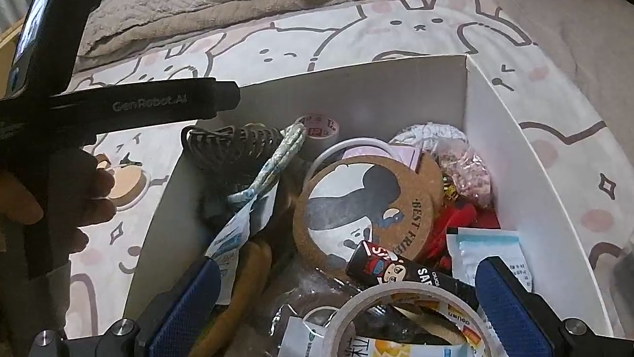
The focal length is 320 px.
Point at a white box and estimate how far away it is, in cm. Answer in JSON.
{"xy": [382, 97], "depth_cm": 30.9}
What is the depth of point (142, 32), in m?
0.726
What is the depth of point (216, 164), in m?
0.254
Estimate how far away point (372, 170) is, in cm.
23.1
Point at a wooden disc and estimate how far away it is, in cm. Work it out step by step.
Position in the image: (371, 197)
Edge pixels: (293, 231), (430, 195)
Size in pixels = √((430 − 293)² + (231 − 195)²) = 142 px
Real size ≈ 9.7 cm
Depth = focal length × real size ÷ size in pixels = 320 × 9.7 ÷ 142 = 21.9 cm
